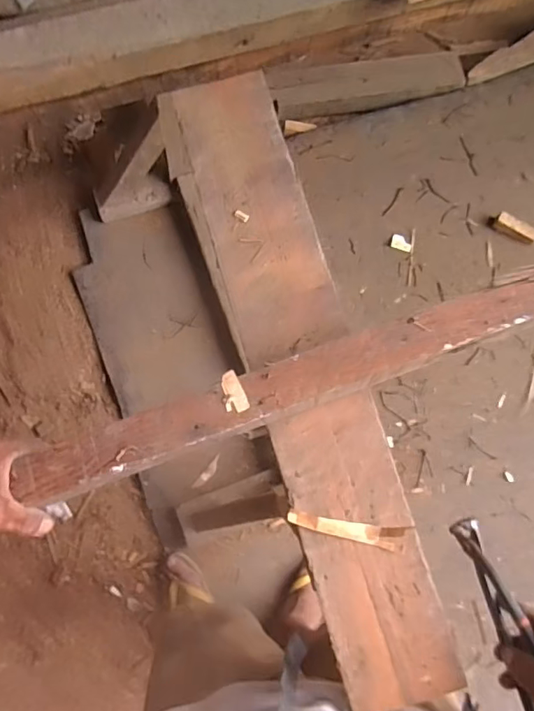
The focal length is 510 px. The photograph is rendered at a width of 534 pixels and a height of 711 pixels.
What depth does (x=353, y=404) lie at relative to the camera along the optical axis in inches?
20.38

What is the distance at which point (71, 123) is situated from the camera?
54.26 inches

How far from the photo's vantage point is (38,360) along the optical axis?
1.26m

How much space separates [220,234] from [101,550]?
0.95 m

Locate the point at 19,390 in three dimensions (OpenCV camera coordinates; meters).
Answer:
(-0.605, 0.084, 1.257)

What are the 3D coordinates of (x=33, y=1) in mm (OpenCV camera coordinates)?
(-239, -363, 527)

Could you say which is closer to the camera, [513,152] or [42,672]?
[42,672]

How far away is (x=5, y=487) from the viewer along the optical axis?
17.44 inches

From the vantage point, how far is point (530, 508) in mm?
1222

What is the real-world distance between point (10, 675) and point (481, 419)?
1232 mm

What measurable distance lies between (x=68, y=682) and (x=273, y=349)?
1.08m

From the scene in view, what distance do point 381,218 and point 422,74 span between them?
1.343ft

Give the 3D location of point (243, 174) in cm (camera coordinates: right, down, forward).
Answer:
(-2.5, -19.7, 55.9)

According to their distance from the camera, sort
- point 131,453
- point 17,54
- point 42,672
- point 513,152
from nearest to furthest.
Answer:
point 131,453 → point 17,54 → point 42,672 → point 513,152

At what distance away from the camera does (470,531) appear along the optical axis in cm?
52.9

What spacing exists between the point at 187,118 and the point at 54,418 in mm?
922

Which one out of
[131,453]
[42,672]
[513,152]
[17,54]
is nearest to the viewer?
[131,453]

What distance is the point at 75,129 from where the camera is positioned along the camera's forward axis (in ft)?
4.54

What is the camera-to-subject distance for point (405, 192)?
52.04 inches

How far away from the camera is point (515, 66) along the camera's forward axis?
1.38 metres

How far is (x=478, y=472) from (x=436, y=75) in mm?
1031

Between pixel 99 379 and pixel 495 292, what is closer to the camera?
pixel 495 292

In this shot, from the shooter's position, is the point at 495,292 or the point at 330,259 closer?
the point at 495,292
